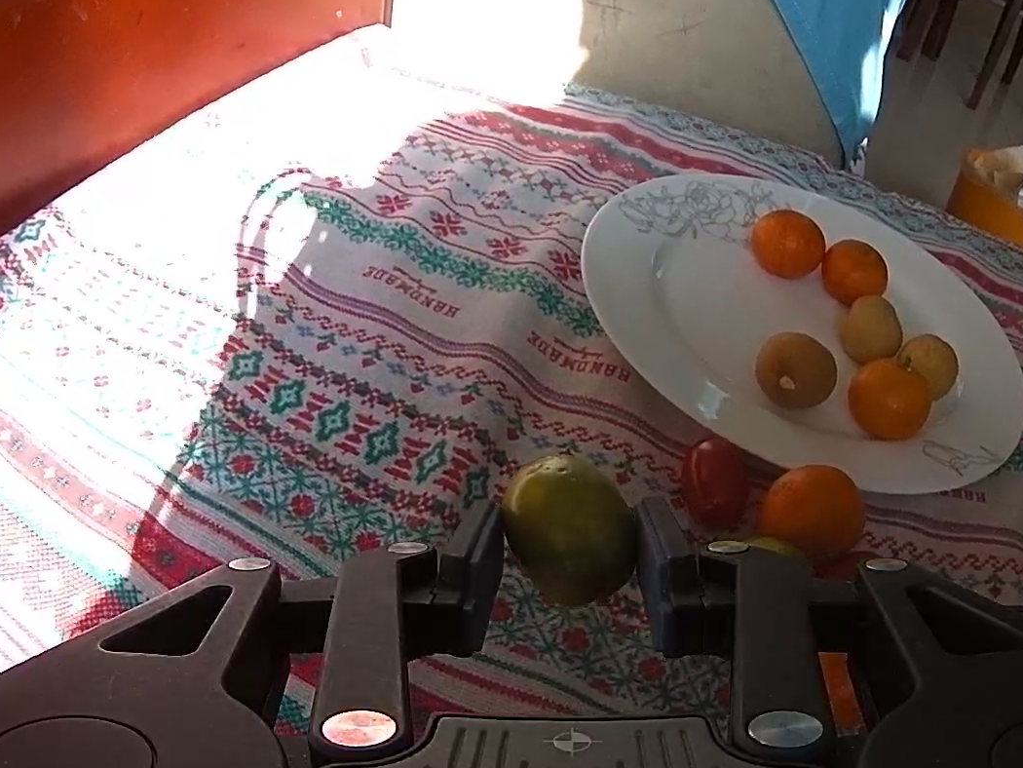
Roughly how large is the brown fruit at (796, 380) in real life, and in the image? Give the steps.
Real size ≈ 2.7 cm
Edge pixels: (796, 332), (796, 408)
Size in pixels = 408 - 332 = 76 px
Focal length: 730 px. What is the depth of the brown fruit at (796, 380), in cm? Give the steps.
Distance = focal length · real size / size in pixels = 730 · 2.7 / 76 = 25.9 cm
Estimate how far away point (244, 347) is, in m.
0.226
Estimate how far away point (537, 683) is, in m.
0.167
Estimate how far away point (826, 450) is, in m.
0.234
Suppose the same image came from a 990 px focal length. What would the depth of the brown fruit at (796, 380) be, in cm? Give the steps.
Distance = focal length · real size / size in pixels = 990 · 2.7 / 76 = 35.2 cm
